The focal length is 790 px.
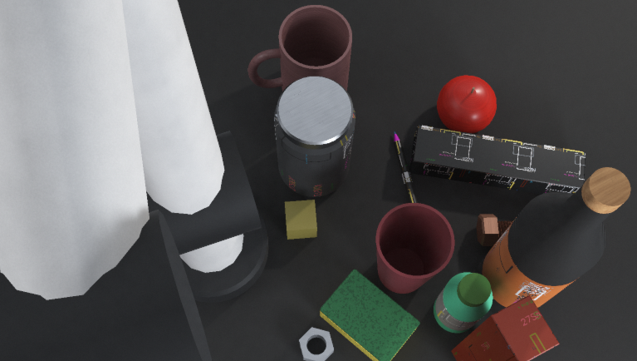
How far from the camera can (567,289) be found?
846 mm

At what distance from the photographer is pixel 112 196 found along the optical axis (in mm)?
346

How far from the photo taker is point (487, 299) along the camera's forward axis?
2.411 ft

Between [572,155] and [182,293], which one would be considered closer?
[182,293]

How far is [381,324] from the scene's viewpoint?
799mm

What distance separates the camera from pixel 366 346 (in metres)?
0.79

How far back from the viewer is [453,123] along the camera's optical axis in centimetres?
87.2

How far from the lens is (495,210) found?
0.88m

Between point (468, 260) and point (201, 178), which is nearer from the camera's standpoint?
point (201, 178)

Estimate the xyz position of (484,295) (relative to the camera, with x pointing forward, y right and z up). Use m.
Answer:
(0.736, 0.156, -0.108)

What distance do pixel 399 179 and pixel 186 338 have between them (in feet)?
1.86

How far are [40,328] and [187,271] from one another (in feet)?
1.56

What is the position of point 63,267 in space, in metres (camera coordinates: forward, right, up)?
(0.341, -0.110, -0.038)

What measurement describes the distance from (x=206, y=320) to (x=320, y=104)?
261mm

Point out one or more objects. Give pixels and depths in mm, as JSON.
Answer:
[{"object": "cup", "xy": [412, 246], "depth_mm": 846}, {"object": "mug", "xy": [309, 46], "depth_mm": 912}, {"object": "sponge", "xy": [369, 318], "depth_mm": 802}, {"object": "box", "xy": [496, 161], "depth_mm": 859}]

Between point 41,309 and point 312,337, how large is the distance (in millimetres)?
503

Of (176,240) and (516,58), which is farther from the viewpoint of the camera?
(516,58)

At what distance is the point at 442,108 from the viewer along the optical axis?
34.47 inches
